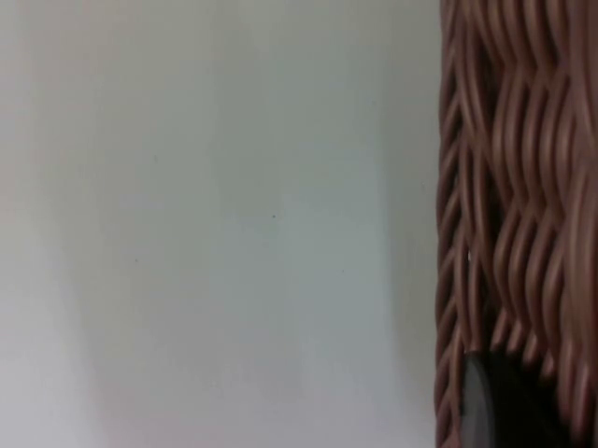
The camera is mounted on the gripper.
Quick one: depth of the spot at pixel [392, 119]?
27.1 cm.

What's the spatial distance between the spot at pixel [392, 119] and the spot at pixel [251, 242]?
8.8 cm.

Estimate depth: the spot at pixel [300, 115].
25.5 cm.

